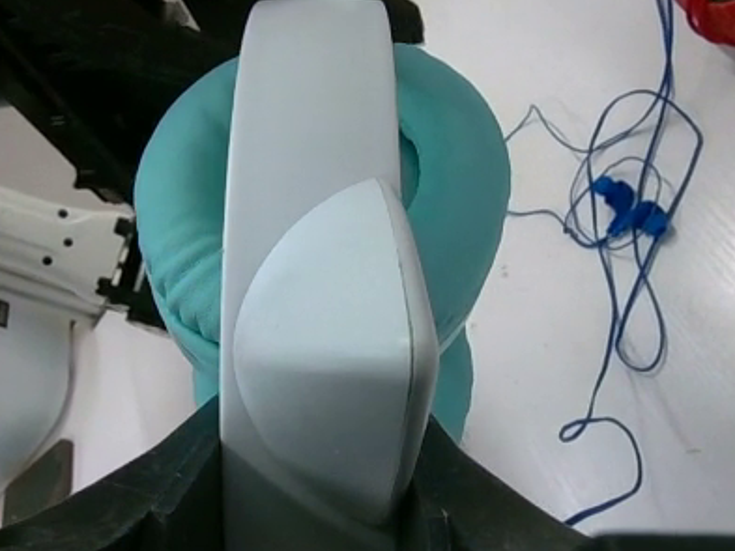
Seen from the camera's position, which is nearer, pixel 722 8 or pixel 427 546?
pixel 427 546

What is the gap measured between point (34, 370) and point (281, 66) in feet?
2.765

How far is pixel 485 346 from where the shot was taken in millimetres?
464

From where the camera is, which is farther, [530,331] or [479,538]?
[530,331]

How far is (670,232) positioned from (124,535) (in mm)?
381

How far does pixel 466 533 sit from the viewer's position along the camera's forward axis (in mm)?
74

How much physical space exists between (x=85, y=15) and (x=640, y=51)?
14.77 inches

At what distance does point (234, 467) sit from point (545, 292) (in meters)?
0.359

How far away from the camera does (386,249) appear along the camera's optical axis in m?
0.105

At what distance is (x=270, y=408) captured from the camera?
0.101m

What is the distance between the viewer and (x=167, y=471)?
0.094 meters

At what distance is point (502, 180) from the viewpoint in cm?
14.9

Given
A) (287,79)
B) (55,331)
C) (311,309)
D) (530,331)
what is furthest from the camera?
(55,331)

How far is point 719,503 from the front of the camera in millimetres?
334

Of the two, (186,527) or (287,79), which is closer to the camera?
(186,527)

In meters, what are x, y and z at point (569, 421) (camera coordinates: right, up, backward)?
(0.111, -0.080, -0.403)

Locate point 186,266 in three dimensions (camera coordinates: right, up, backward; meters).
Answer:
(-0.036, 0.002, -0.147)

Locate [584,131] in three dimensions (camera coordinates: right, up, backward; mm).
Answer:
(135, 89, -465)

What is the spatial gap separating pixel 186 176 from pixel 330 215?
0.191 ft

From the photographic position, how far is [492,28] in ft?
1.844

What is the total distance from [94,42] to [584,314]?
32.1 cm

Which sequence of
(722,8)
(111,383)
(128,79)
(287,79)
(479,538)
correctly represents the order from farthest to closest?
1. (111,383)
2. (722,8)
3. (128,79)
4. (287,79)
5. (479,538)

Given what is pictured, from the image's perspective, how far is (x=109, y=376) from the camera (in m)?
0.841
